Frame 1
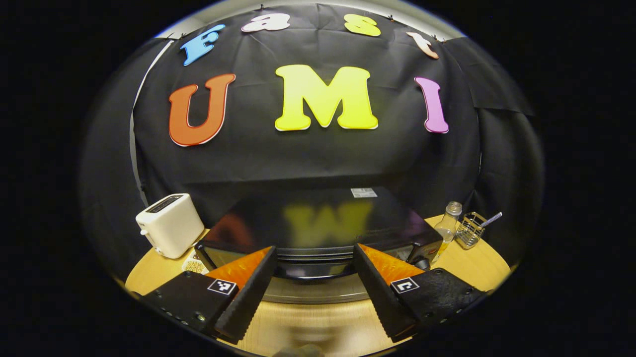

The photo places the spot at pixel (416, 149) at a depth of 482 millimeters.
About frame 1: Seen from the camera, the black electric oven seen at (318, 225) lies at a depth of 190 millimeters.
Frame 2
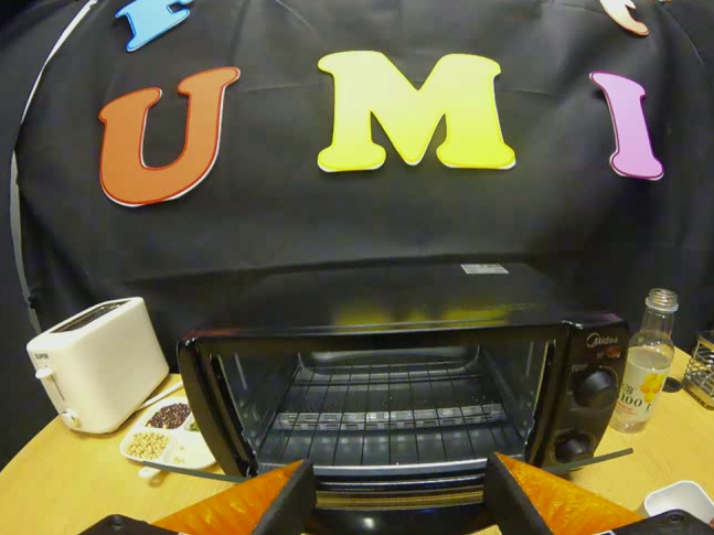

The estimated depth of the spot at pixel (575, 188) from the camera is 528 millimeters.
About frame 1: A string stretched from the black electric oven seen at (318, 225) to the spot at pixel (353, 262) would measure 70 millimeters.
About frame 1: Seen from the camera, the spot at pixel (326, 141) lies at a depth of 460 millimeters.
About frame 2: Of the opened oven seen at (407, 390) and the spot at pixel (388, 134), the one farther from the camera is the spot at pixel (388, 134).
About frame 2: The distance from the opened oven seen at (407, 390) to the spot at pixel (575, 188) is 491 millimeters.
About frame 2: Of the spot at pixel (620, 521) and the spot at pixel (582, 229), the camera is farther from the spot at pixel (582, 229).
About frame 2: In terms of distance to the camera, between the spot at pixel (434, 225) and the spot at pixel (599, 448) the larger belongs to the spot at pixel (434, 225).
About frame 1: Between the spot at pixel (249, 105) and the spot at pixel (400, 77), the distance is 559 millimeters.
